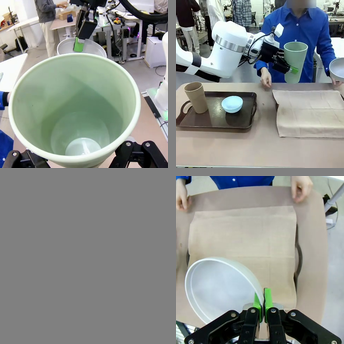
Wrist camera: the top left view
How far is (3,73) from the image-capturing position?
90.0 centimetres

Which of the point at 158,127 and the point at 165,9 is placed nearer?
the point at 158,127

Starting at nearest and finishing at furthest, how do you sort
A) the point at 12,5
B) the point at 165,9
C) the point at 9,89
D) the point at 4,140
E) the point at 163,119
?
1. the point at 4,140
2. the point at 163,119
3. the point at 9,89
4. the point at 165,9
5. the point at 12,5

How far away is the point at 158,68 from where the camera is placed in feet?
6.538

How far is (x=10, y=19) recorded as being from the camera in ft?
9.160

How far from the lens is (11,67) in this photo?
0.942 metres

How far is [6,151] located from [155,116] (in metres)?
0.765

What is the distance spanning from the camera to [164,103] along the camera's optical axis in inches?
22.61

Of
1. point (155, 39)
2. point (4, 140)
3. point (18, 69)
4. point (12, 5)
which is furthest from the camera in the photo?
point (12, 5)

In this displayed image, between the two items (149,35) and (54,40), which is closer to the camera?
(54,40)

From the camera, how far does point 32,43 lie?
3246 millimetres

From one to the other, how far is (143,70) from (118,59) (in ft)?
1.567

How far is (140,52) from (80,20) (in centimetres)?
215.5

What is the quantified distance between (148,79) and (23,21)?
296.5 cm

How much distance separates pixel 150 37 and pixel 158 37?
14.1 centimetres

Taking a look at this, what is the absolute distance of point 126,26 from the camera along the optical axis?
1.700 meters

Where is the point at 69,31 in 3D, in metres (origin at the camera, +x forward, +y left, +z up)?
(1.701, 0.217, 0.750)

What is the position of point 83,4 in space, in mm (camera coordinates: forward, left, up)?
(244, 2, 176)

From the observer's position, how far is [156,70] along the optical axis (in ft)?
6.381

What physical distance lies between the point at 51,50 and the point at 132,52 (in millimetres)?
1585

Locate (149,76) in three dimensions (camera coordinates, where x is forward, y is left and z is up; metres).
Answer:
(1.876, -1.057, 0.127)

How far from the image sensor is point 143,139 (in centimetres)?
38.7

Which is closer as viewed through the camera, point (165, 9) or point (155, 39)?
point (155, 39)
